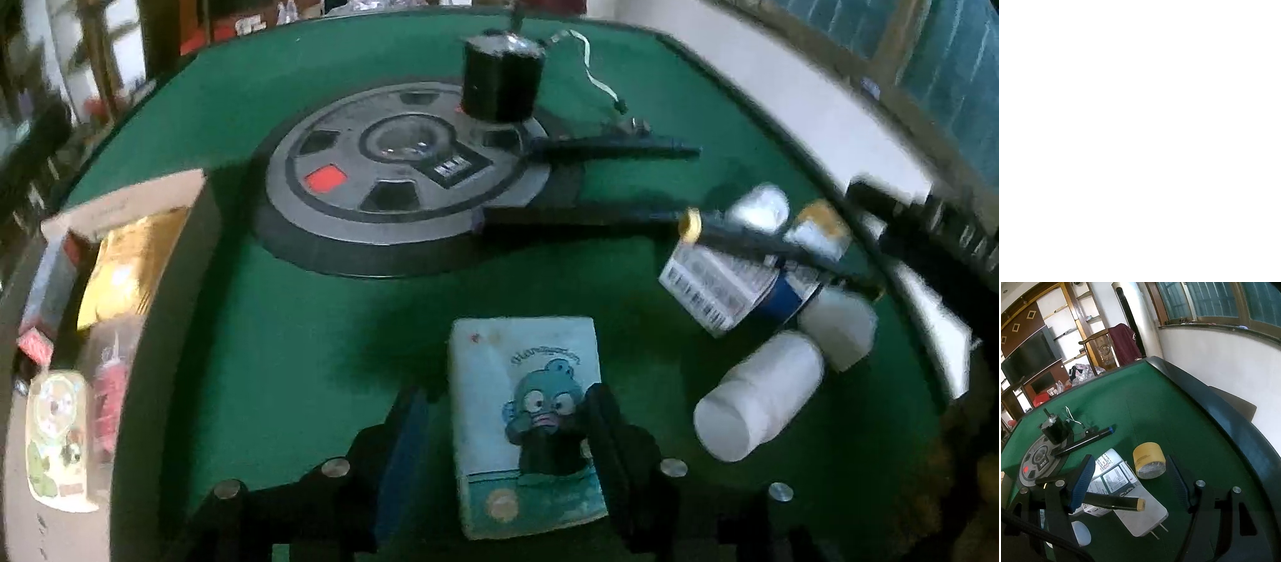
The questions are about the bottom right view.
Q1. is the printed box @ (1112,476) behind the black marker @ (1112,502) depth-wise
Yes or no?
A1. yes

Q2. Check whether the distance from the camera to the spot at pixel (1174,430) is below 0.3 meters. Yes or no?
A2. yes

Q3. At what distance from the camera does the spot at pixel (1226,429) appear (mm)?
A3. The camera is 180 millimeters from the spot at pixel (1226,429).

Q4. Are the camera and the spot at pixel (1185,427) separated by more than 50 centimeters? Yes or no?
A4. no

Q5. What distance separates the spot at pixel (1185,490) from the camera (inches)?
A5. Around 2.7 inches.

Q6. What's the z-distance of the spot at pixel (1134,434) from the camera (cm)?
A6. Around 24.0 centimeters.

